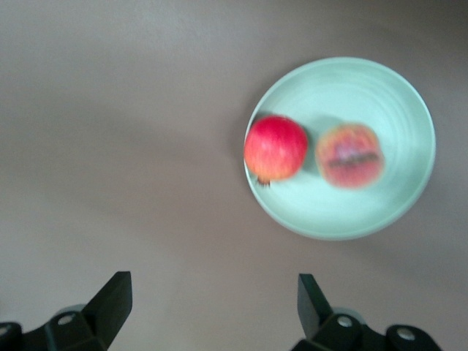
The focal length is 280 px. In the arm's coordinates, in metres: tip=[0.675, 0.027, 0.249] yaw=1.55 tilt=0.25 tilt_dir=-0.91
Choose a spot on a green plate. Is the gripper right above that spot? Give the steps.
Green plate: at (327, 93)
Where the gripper would land: (260, 172)
Offset right in the picture ≈ 0.083 m
Offset up in the picture ≈ 0.106 m
Picture right, in the arm's axes = (cos(yaw), sin(yaw)) = (cos(1.55), sin(1.55)) = (0.021, 1.000)
Picture up, in the arm's axes = (-sin(yaw), cos(yaw)) = (-1.000, 0.021)
Move = offset right · picture right + offset up · picture up = 0.083 · (0.021, 1.000) + 0.106 · (-1.000, 0.021) = (-0.104, 0.085) m
Target = tip + move = (0.675, 0.027) + (-0.104, 0.085) = (0.571, 0.112) m
Length of the move = √((-0.104)² + 0.085²) = 0.134 m
Lined up (within 0.02 m)? 0.134 ≥ 0.02, so no
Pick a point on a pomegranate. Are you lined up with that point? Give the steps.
Pomegranate: at (275, 146)
Where the gripper would land: (260, 172)
Offset right in the picture ≈ 0.023 m
Offset up in the picture ≈ 0.048 m
Picture right, in the arm's axes = (cos(yaw), sin(yaw)) = (cos(1.55), sin(1.55)) = (0.021, 1.000)
Picture up, in the arm's axes = (-sin(yaw), cos(yaw)) = (-1.000, 0.021)
Move = offset right · picture right + offset up · picture up = 0.023 · (0.021, 1.000) + 0.048 · (-1.000, 0.021) = (-0.048, 0.024) m
Target = tip + move = (0.675, 0.027) + (-0.048, 0.024) = (0.627, 0.051) m
Length of the move = √((-0.048)² + 0.024²) = 0.054 m
Lined up (within 0.02 m)? 0.054 ≥ 0.02, so no
